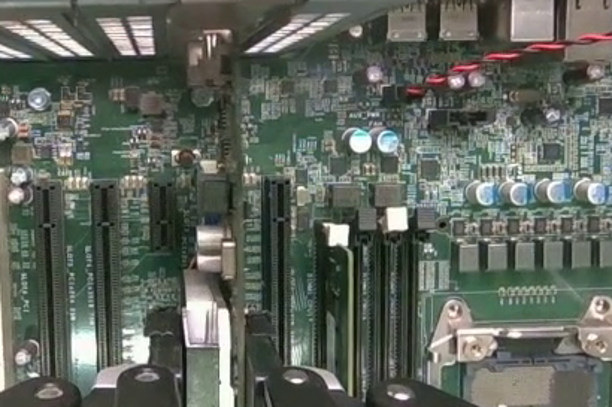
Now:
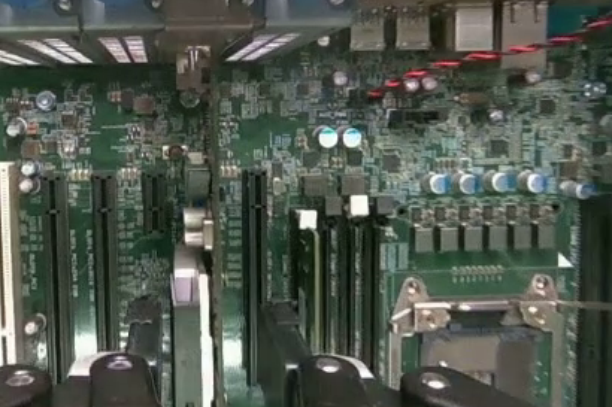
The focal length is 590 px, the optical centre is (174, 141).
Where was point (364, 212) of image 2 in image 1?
[403, 226]
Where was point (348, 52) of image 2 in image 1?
[383, 44]
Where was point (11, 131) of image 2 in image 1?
out of view
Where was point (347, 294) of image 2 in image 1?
[380, 318]
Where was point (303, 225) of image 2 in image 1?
[333, 242]
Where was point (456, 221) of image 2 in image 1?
[504, 236]
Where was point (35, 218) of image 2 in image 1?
[26, 232]
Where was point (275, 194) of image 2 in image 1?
[299, 205]
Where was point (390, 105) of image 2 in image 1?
[429, 104]
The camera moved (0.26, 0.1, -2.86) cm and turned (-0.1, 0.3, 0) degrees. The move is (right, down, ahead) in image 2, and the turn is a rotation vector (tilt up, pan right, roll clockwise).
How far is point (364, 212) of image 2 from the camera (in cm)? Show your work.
In image 1: (403, 226)
Lens distortion: small
Corrected for the turn = (403, 226) rotated by (0.1, -0.3, 0) degrees = (399, 225)
Disparity in x = 399 - 364 = 35 px
Pixels from centre = 399 - 174 = 225 px
Depth = (focal length * move right - pixels from centre * move ahead) / disparity = (590 * 0.26 - 225 * (-2.86)) / 35 = (153.4 - (-643.5)) / 35 = 796.9 / 35 = 22.8 cm
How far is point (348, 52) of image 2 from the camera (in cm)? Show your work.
In image 1: (383, 44)
Lens distortion: small
Corrected for the turn = (383, 44) rotated by (0.1, -0.3, 0) degrees = (380, 43)
Disparity in x = 380 - 348 = 32 px
Pixels from centre = 380 - 174 = 206 px
Depth = (focal length * move right - pixels from centre * move ahead) / disparity = (590 * 0.26 - 206 * (-2.86)) / 32 = (153.4 - (-589.16)) / 32 = 742.56 / 32 = 23.2 cm
